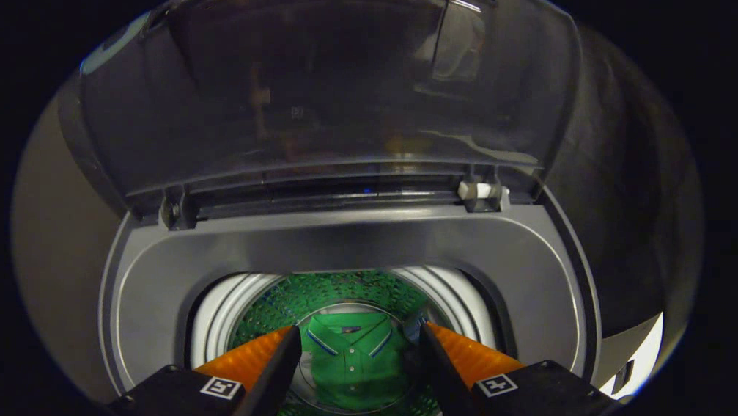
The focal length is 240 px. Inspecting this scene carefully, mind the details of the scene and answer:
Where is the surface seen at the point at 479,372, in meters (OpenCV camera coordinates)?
(0.053, 0.083, 0.076)

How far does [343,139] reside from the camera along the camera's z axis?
0.143 metres

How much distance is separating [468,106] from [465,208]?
0.079m

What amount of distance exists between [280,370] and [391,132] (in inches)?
6.64

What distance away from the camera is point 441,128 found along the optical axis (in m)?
0.142

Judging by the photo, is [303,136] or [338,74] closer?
[338,74]

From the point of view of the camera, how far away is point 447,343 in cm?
11.3

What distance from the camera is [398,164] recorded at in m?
0.158

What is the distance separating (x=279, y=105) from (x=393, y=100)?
65 mm

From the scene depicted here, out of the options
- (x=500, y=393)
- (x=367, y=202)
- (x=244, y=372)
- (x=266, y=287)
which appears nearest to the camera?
(x=500, y=393)

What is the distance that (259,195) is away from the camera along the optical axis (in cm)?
15.8

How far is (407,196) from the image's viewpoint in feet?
0.538

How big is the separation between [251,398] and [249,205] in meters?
0.139

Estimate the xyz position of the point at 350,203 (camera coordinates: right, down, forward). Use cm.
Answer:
(-1.2, -0.4, 15.8)

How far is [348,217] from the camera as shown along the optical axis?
14.8 centimetres

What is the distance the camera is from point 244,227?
0.458 feet

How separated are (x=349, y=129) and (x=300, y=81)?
0.045 meters

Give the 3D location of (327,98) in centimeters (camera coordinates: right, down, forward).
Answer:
(-2.3, -7.2, 12.2)

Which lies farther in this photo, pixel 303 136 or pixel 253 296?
pixel 253 296

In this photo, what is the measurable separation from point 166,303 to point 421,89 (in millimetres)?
261

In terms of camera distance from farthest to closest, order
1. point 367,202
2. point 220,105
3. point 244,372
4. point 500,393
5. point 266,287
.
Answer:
1. point 266,287
2. point 367,202
3. point 220,105
4. point 244,372
5. point 500,393

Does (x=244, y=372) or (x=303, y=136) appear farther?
(x=303, y=136)

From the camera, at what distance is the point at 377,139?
145 millimetres
